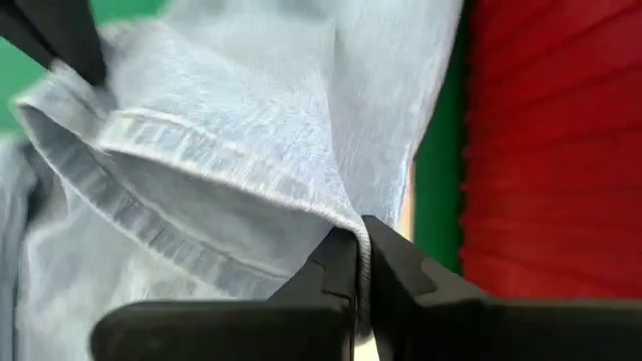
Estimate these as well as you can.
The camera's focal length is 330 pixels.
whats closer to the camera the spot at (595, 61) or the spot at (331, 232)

The spot at (331, 232).

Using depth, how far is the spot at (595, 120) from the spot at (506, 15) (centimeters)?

Close to 13.1 cm.

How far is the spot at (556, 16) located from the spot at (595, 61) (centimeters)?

I get 5.1 cm.

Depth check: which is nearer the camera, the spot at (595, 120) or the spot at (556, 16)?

Closer: the spot at (595, 120)

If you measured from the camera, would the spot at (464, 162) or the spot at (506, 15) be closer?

The spot at (506, 15) is closer to the camera.

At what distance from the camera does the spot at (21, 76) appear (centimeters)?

The camera is 25.5 cm from the spot at (21, 76).

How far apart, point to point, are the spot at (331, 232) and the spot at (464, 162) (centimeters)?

Estimated: 27.5 cm.

